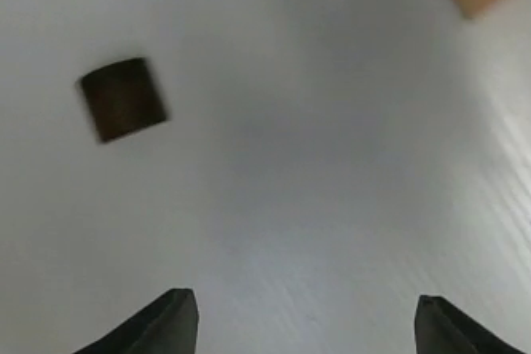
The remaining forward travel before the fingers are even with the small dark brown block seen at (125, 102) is 13.8 cm.
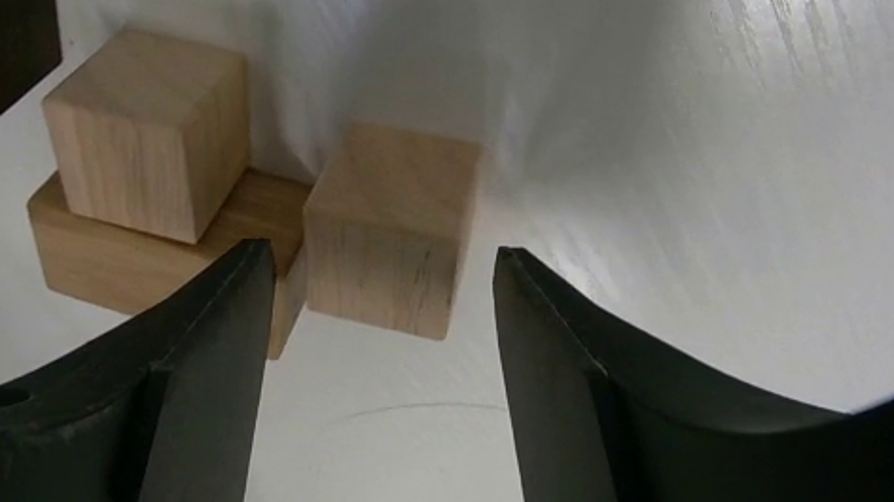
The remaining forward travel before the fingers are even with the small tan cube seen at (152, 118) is 1.5 cm.
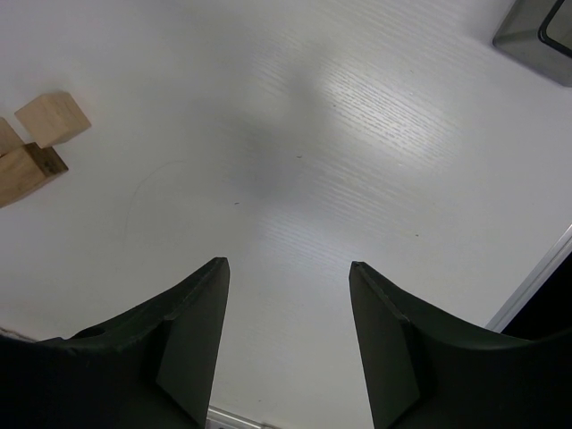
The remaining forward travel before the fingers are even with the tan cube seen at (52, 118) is 14.3 cm.
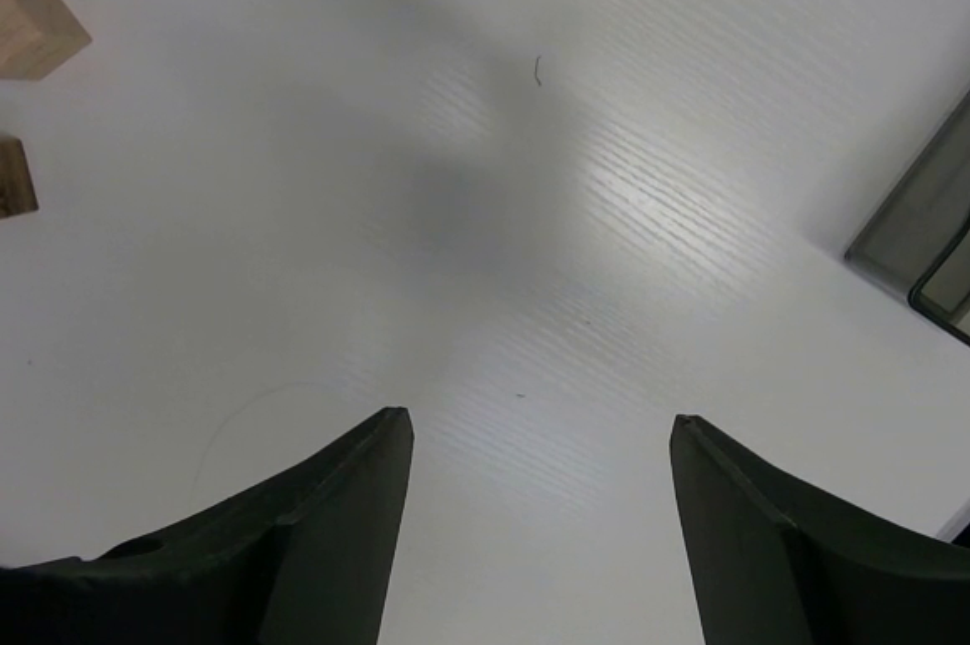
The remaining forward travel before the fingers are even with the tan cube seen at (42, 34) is 15.5 cm.
